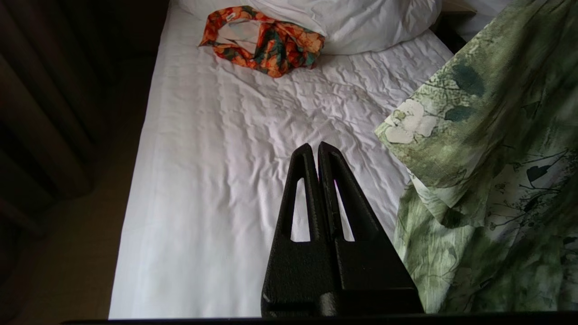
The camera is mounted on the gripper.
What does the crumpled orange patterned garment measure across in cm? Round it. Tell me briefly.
19 cm or so.
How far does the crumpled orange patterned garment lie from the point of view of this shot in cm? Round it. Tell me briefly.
Approximately 98 cm.
